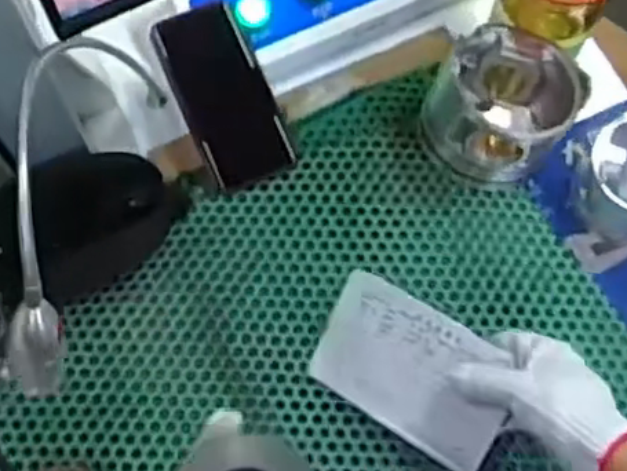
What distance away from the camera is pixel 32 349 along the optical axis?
19.49 inches

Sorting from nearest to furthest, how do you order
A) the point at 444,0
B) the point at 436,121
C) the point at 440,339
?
the point at 440,339 < the point at 436,121 < the point at 444,0

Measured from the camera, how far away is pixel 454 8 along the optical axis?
860mm

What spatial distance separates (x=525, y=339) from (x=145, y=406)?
0.982 feet

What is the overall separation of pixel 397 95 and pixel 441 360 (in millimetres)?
267

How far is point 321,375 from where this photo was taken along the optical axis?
724mm

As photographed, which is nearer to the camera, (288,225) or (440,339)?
(440,339)

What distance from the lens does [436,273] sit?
764 mm

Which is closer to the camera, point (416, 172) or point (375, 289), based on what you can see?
point (375, 289)

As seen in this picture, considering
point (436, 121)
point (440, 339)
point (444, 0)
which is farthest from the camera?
point (444, 0)

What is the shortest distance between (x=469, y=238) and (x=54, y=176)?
35.3 centimetres

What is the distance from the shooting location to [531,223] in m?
0.789

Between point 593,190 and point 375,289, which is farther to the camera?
point 593,190

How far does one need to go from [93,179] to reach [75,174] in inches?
0.61

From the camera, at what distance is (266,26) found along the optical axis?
2.671 ft

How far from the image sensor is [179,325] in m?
0.741

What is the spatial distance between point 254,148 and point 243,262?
104 millimetres

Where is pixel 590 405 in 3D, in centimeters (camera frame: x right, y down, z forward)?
(17.9, 11.0, 59.8)

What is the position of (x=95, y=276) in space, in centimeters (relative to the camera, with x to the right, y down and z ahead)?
(-18.3, 3.4, 74.9)

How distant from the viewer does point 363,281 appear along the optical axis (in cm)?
70.9

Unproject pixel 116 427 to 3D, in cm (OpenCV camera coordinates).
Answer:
(-15.6, 15.2, 71.2)

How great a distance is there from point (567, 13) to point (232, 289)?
0.401m

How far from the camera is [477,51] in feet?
2.511
